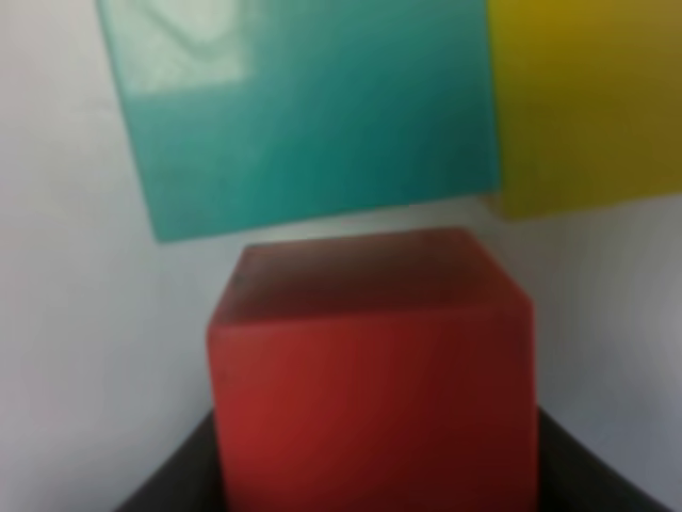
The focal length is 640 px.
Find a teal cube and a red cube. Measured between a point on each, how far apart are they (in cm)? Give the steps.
Teal cube: at (273, 111), depth ≈ 8.9 cm
Red cube: at (370, 357), depth ≈ 8.1 cm
Difference across the image ≈ 3.5 cm
Depth difference = 8.9 − 8.1 = 0.8 cm
Total distance = √(difference across the image² + depth difference²) = √(3.5² + 0.8²) = 3.6 cm
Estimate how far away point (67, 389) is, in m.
0.104
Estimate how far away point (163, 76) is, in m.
0.086
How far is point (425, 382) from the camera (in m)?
0.082
